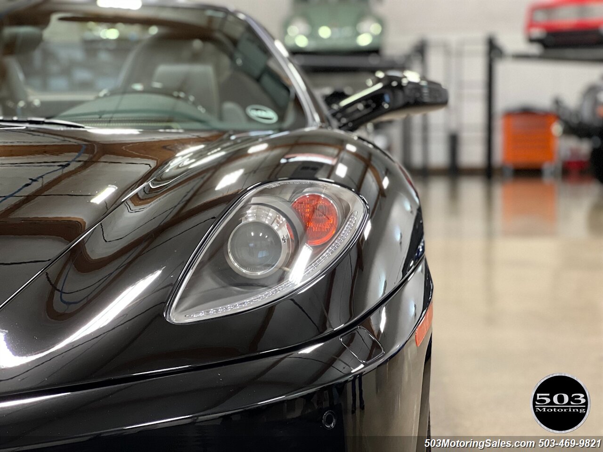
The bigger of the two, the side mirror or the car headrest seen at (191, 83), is the side mirror.
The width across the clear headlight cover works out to 0.23 m.
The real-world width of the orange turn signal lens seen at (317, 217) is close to 0.08 m.
